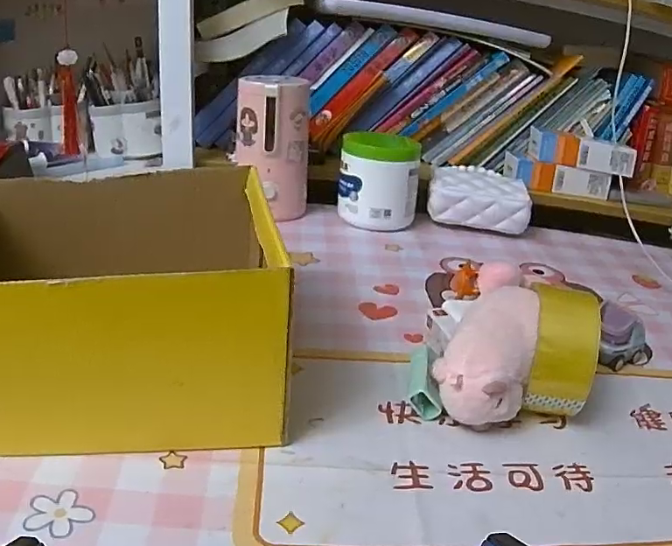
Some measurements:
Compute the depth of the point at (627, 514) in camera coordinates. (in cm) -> 35.4 cm.
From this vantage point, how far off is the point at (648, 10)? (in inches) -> 29.1 in.
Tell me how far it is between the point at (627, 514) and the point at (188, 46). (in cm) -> 67.7 cm.
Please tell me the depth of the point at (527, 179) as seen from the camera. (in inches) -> 33.5 in.
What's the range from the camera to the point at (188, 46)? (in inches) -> 29.5 in.
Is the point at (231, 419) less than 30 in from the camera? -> Yes.
